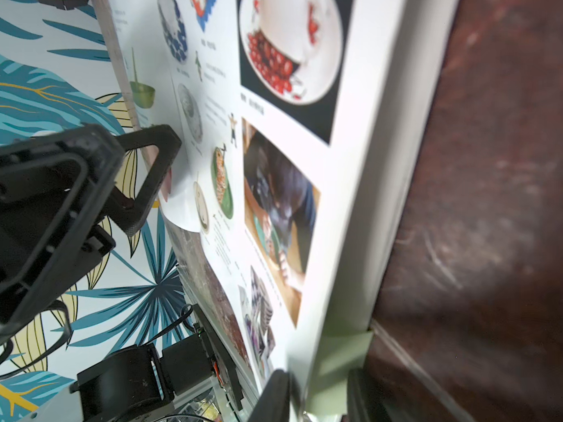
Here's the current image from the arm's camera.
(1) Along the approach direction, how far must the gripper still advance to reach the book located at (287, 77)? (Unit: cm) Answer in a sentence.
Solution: The remaining forward travel before the fingers are even with the book located at (287, 77) is 1.6 centimetres.
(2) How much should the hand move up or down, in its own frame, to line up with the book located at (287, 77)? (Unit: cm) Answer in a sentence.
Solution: The TCP, moving up or down in the end effector's frame to center on the book located at (287, 77), needs to go 8.8 centimetres up.
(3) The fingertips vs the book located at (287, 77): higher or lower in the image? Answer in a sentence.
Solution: In the image, the fingertips appear lower than the book located at (287, 77).
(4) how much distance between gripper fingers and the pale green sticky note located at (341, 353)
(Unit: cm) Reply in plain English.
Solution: Straight-line range from the fingertips to the pale green sticky note located at (341, 353): 1.7 centimetres.
